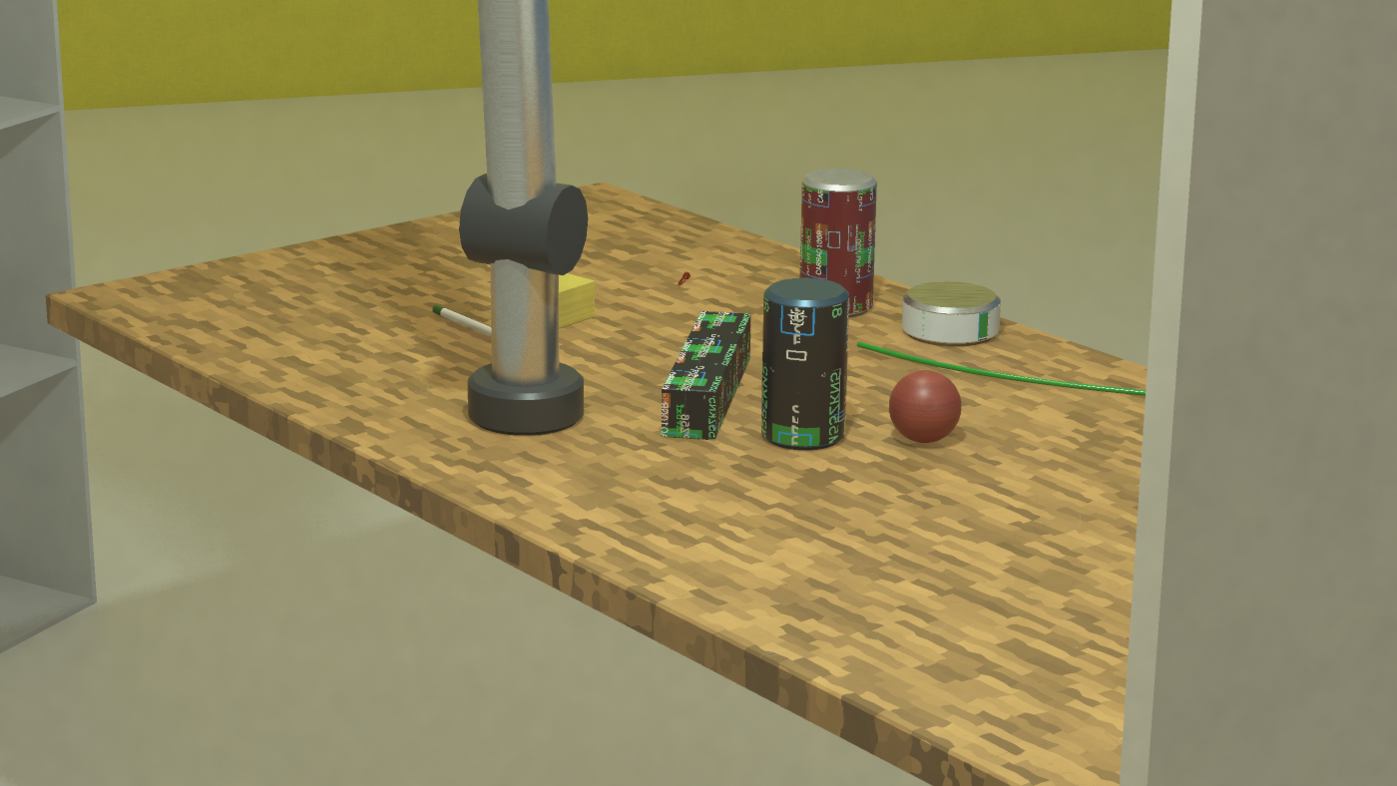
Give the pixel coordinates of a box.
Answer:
(705,376)

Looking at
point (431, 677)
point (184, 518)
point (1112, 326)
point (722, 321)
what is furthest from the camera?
point (1112, 326)

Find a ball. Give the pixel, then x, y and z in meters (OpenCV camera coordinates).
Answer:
(925,406), at (0.175, 0.010, 2.163)

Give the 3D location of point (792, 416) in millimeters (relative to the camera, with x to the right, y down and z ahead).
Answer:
(73, 18, 2165)

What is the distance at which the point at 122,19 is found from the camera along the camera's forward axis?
5.721 meters

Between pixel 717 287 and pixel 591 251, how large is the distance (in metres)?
0.164

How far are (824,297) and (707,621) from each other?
36.6cm

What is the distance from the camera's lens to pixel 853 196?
245.3 centimetres

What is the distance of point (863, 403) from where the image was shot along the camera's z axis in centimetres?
228.1

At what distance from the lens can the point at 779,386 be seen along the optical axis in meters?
2.163

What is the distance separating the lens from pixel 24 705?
3138 mm

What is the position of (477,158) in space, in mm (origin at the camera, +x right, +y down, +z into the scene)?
(-427, -454, 5421)

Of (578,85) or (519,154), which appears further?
(578,85)

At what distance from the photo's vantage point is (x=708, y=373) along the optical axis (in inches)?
87.49

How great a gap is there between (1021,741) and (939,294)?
795 mm

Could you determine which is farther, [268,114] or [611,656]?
[268,114]

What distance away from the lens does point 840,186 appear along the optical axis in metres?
2.452

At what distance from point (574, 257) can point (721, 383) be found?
153mm

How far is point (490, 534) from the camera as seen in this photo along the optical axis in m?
2.042
